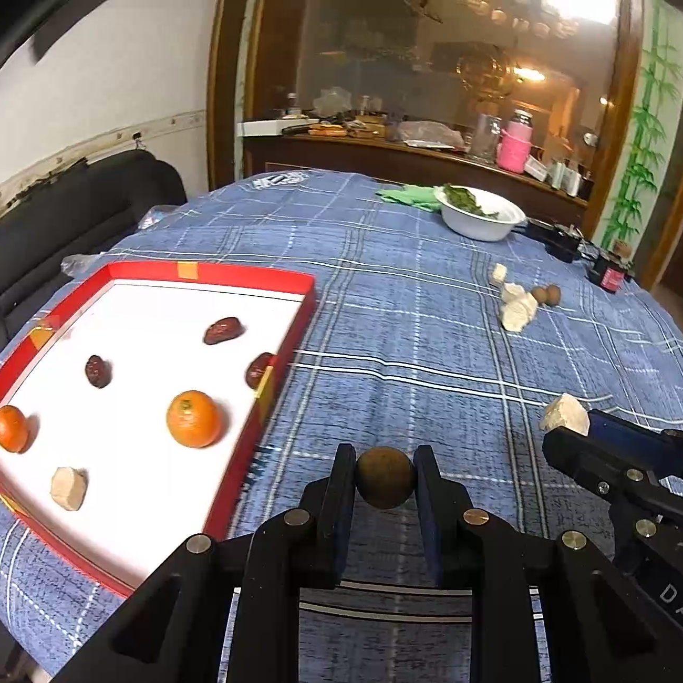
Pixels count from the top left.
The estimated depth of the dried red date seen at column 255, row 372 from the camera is 19.3 centimetres.
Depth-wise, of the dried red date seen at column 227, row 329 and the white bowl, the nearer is the dried red date.
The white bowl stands 5.8 centimetres high.
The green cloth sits 54.7 centimetres from the camera.
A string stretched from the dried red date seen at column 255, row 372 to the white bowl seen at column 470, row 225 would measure 38.9 centimetres.
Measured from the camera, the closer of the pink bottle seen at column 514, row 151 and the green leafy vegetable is the green leafy vegetable.
